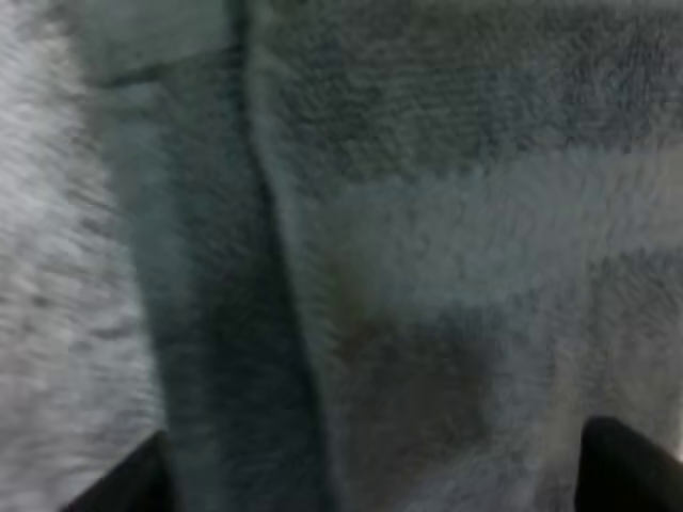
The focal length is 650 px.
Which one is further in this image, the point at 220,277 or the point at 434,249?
the point at 434,249

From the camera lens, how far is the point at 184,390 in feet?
0.296

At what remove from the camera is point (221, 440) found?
9.4cm

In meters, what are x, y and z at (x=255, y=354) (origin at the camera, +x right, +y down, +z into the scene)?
(-0.015, 0.013, 0.095)

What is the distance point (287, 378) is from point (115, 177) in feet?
0.124

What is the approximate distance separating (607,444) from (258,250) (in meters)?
0.053

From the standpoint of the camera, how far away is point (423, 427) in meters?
0.115

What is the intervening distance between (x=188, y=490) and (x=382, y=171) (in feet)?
0.181

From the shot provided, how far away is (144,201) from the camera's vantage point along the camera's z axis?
8.3 cm

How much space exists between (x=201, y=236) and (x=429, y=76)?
0.147 feet

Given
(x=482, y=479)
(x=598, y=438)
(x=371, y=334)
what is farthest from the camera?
(x=482, y=479)

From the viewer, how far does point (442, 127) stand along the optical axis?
0.351 feet

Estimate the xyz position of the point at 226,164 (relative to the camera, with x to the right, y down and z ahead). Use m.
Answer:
(-0.017, -0.014, 0.088)

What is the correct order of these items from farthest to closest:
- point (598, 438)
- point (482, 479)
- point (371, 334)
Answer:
point (482, 479) → point (371, 334) → point (598, 438)

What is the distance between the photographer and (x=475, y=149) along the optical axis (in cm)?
11.1

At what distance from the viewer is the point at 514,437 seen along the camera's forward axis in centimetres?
12.8

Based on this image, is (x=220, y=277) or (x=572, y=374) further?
(x=572, y=374)

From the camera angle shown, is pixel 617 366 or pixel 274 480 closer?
pixel 274 480

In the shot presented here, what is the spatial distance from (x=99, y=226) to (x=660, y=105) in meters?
0.111

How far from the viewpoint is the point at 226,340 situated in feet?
0.302

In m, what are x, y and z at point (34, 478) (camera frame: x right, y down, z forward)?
(-0.046, 0.030, 0.094)

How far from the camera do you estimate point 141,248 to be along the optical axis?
0.281 feet
